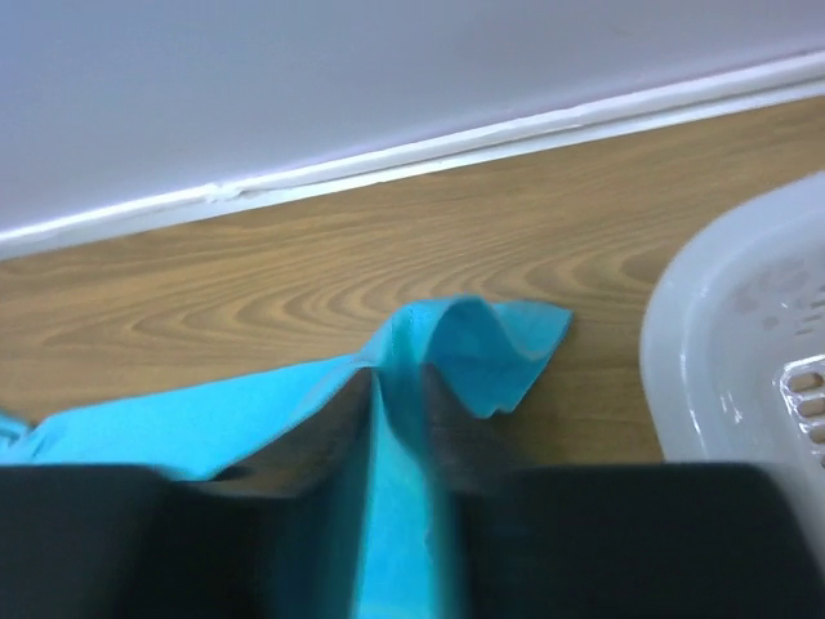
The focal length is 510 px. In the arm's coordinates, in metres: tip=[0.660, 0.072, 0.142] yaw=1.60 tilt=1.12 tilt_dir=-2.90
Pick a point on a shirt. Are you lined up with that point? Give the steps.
Shirt: at (471, 342)
Where the gripper would land if lowered vertically: (397, 379)
Offset right in the image ≈ 0.011 m
Offset up in the image ≈ 0.016 m
Image right, in the arm's axes = (cos(yaw), sin(yaw)) = (cos(1.60), sin(1.60)) = (-0.029, 1.000)
Image up, in the arm's axes = (-sin(yaw), cos(yaw)) = (-1.000, -0.029)
Move = offset right × image right + offset up × image up = 0.011 × (-0.029, 1.000) + 0.016 × (-1.000, -0.029) = (-0.016, 0.011) m
New position = tip + move = (0.660, 0.072) + (-0.016, 0.011) = (0.644, 0.083) m
Length of the move = √((-0.016)² + 0.011²) = 0.019 m
Lined up (within 0.02 m)? 0.019 < 0.02, so yes
